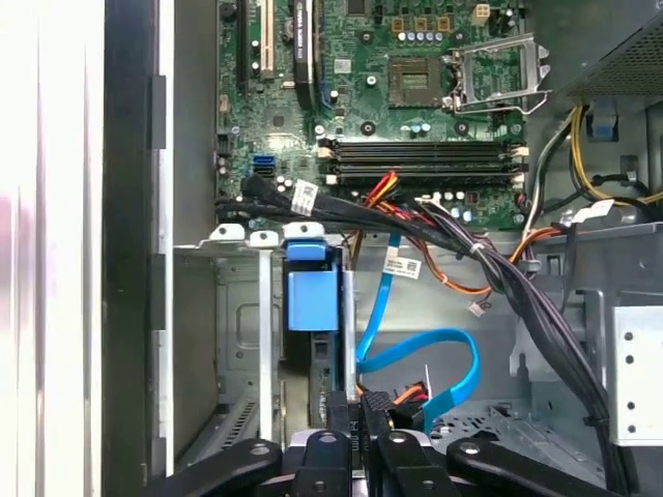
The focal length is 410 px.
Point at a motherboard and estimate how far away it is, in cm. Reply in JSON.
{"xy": [344, 92], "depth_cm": 32.9}
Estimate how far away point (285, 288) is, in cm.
18.7
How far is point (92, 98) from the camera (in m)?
0.347
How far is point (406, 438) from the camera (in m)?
0.113
